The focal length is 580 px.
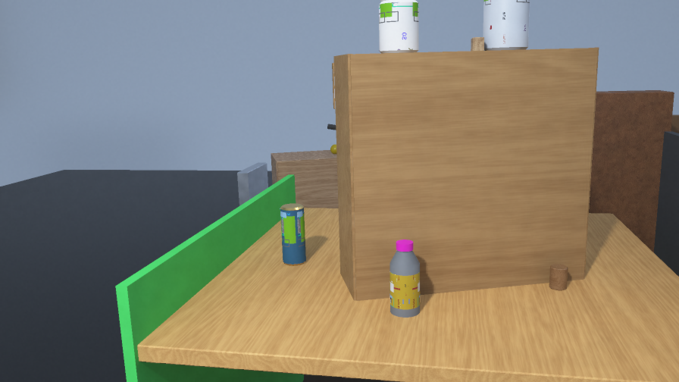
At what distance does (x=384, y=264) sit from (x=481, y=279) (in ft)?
0.66

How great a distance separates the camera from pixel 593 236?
4.775 feet

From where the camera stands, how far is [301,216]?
1286mm

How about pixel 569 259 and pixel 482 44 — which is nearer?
pixel 482 44

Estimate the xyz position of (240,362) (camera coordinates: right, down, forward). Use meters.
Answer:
(-0.156, 0.271, 0.909)

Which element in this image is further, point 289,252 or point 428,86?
point 289,252

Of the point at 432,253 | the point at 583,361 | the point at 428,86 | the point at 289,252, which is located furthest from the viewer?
the point at 289,252

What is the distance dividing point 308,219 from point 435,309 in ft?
2.37

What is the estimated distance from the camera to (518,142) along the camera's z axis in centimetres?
108.4

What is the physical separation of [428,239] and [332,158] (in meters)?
1.28

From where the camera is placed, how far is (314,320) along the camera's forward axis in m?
1.01

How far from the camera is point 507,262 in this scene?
1130mm

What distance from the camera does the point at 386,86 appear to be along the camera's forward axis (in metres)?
1.02

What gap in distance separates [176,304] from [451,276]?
523 millimetres

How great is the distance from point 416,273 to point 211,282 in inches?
18.01

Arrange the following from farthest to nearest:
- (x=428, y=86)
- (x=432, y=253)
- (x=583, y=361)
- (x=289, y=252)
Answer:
(x=289, y=252) > (x=432, y=253) > (x=428, y=86) > (x=583, y=361)

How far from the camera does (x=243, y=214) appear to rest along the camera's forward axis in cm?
140.5

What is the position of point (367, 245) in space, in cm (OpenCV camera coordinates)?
(5.3, 10.2, 107.5)

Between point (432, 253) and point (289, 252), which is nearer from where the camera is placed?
point (432, 253)

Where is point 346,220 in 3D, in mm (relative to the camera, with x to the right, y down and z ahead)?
(14, 58, 1121)

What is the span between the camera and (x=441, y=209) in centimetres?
108.5

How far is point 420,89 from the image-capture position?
3.387ft

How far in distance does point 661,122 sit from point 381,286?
6.660ft
